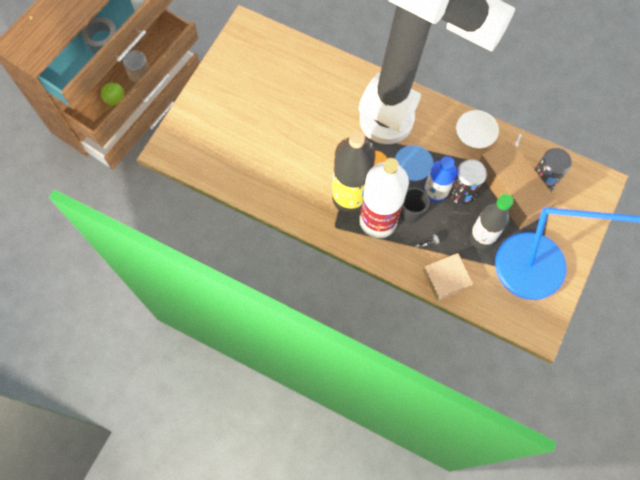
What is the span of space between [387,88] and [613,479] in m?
1.58

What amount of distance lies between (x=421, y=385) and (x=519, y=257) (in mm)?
475

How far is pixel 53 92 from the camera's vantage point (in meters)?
2.31

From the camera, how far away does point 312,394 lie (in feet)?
7.62

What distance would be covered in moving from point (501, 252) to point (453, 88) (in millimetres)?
1341

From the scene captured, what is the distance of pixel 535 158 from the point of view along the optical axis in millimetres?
1808

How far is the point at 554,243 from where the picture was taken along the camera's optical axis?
171.5 centimetres

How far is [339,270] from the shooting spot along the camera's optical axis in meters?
2.63

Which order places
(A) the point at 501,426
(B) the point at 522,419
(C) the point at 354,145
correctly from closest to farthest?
(A) the point at 501,426
(C) the point at 354,145
(B) the point at 522,419

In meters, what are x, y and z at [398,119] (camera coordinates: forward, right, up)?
(1.709, 0.184, 0.283)

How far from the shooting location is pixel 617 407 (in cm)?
247.3

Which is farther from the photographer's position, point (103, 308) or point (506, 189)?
point (103, 308)

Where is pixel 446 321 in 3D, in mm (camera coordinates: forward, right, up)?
(2568, 447, -288)

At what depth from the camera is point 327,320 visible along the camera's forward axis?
2567 millimetres

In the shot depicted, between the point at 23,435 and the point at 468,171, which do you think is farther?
the point at 23,435

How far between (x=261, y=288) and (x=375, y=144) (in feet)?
3.13

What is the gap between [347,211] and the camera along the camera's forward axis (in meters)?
1.74
